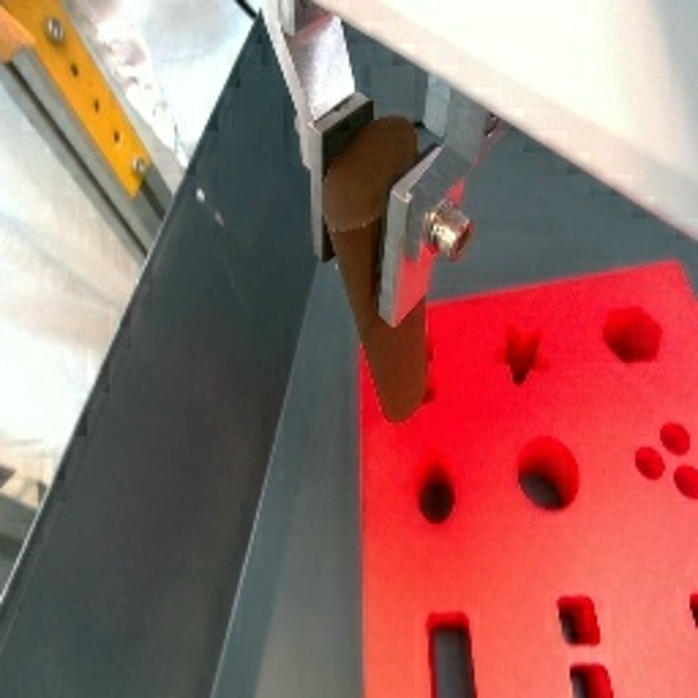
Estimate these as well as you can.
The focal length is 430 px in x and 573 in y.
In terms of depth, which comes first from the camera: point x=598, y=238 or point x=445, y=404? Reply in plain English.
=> That's point x=445, y=404.
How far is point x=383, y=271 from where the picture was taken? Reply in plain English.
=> Approximately 12.4 centimetres.
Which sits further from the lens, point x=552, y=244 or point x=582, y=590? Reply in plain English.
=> Point x=552, y=244, it's more distant.
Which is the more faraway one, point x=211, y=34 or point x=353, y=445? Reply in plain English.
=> The farther one is point x=211, y=34.
